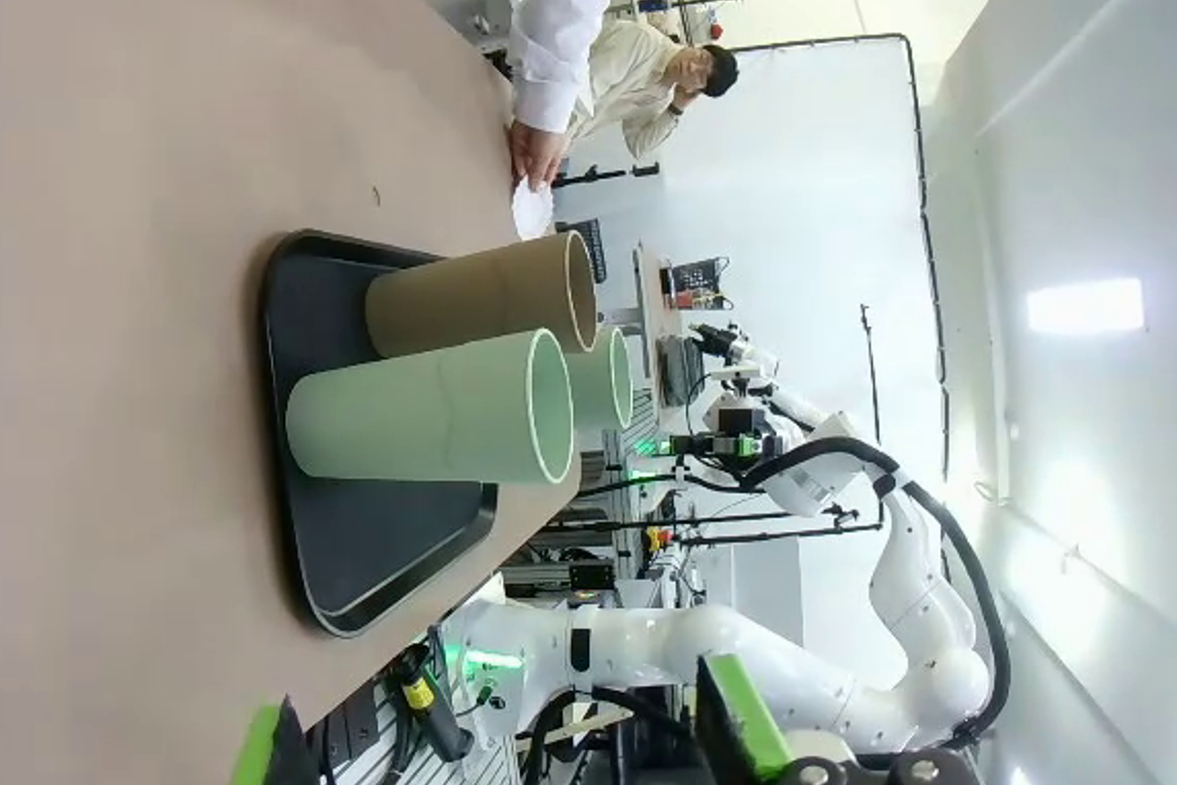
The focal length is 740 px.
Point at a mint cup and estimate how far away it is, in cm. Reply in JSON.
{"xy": [479, 409], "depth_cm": 38.4}
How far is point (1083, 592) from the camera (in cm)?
237.5
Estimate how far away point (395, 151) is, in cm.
60.7
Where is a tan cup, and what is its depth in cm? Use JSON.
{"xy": [524, 286], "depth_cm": 48.6}
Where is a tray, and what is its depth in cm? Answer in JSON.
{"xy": [366, 543], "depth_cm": 50.9}
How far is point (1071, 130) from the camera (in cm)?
212.4
